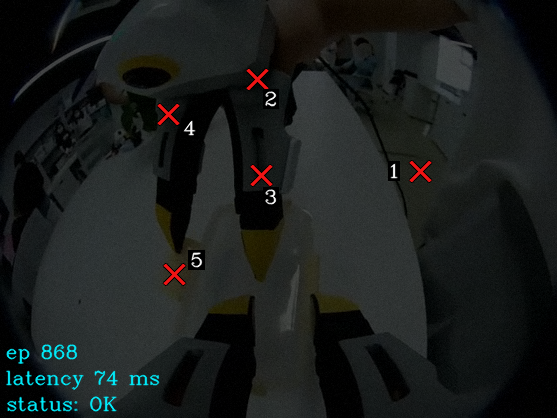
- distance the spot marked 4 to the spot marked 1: 2197 millimetres
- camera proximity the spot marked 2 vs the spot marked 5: the spot marked 2
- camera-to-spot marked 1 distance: 1579 millimetres
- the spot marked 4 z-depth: 96 millimetres
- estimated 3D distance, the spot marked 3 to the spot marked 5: 121 millimetres
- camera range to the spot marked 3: 96 millimetres
